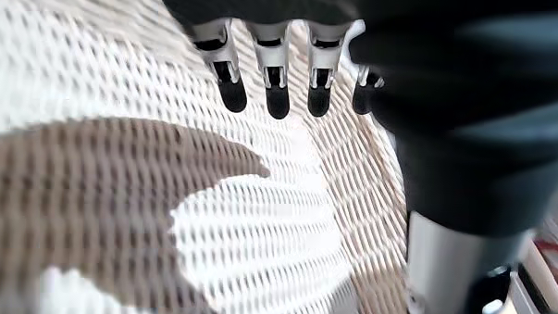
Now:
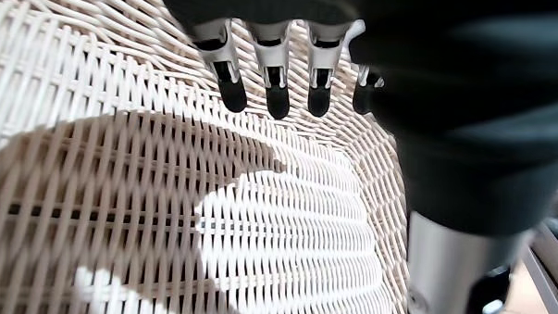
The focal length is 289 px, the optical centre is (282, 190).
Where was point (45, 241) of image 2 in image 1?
out of view
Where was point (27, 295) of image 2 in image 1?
out of view
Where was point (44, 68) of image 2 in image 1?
out of view
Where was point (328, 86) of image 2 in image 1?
on the gripper
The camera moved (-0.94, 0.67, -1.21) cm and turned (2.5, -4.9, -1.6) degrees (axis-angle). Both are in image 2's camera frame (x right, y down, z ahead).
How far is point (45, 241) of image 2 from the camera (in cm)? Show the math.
In image 1: out of view, so can't triangulate
Estimated depth ≈ 9.6 cm
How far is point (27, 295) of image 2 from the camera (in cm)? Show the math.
In image 1: out of view, so can't triangulate
Estimated depth ≈ 8.8 cm
